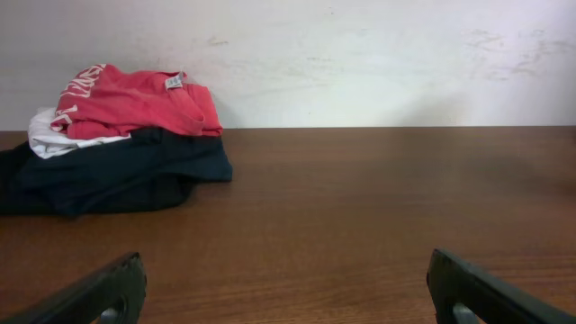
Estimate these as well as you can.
Please find the distance between the dark cloth near x=135, y=175 and the gripper's fingertips. Use centimeters.
32.9 cm.
